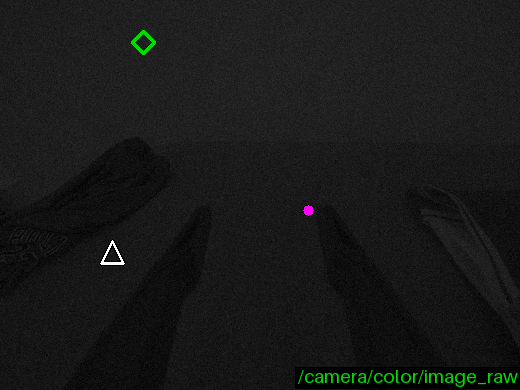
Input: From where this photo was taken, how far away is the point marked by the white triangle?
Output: The camera sees the point marked by the white triangle at a depth of 10.2 in.
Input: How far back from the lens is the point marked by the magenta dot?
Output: The point marked by the magenta dot has a depth from the camera of 11.2 in.
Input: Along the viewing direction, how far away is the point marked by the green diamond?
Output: Relative to the camera, the point marked by the green diamond sits at a depth of 22.7 in.
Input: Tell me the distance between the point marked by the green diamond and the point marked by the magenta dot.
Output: The direct distance between the point marked by the green diamond and the point marked by the magenta dot works out to 21.6 in.
